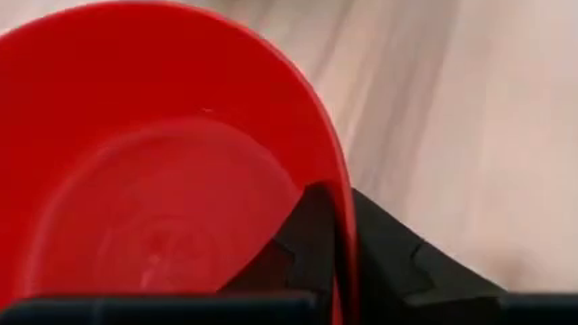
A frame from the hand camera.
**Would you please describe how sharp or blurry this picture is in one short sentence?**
The picture is rather soft and blurry, especially in the background.

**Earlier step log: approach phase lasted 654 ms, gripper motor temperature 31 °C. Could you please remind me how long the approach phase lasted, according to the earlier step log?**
It lasted 654 ms.

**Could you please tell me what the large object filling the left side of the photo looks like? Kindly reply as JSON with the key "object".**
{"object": "red bowl or cup-like container"}

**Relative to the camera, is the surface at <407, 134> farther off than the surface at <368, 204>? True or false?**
true

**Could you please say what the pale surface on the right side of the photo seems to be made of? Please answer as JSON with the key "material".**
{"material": "wood or a wood-look material"}

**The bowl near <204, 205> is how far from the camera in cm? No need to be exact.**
13

